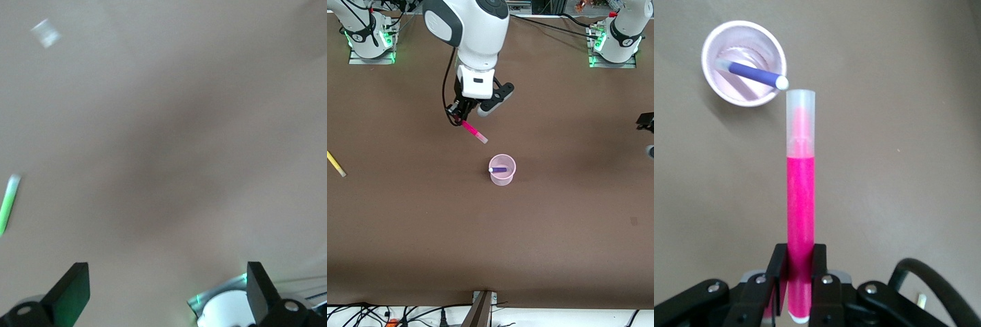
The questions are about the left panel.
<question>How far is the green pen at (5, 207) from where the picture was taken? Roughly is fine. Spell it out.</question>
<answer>Fifty-one centimetres</answer>
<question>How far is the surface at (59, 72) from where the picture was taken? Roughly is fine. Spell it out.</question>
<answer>Forty-three centimetres</answer>
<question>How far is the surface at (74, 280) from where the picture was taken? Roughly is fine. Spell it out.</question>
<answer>Thirteen centimetres</answer>
